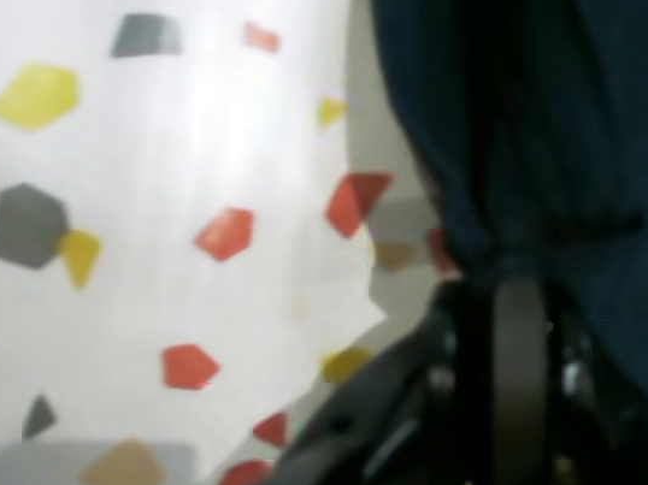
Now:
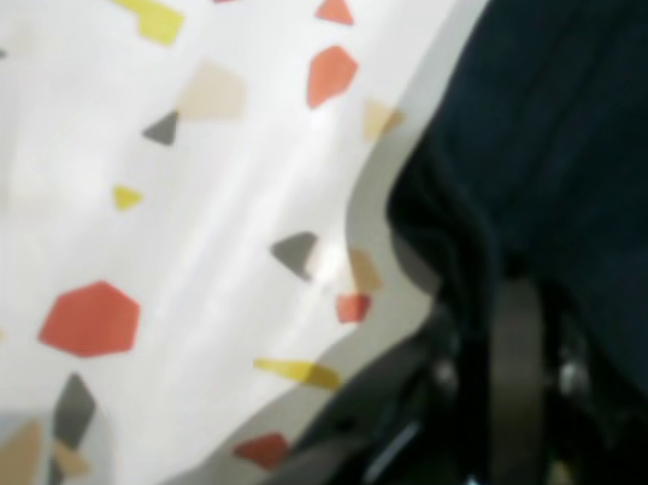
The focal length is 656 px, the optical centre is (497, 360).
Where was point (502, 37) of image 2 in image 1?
out of view
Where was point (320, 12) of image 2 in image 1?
out of view
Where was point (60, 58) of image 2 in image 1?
out of view
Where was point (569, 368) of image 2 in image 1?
on the gripper
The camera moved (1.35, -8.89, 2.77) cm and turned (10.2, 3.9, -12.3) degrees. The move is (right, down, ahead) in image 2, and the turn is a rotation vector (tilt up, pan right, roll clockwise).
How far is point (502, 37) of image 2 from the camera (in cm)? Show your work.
In image 1: out of view, so can't triangulate
Estimated depth ≈ 12.2 cm
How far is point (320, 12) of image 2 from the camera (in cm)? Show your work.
In image 1: out of view, so can't triangulate
Estimated depth ≈ 11.5 cm
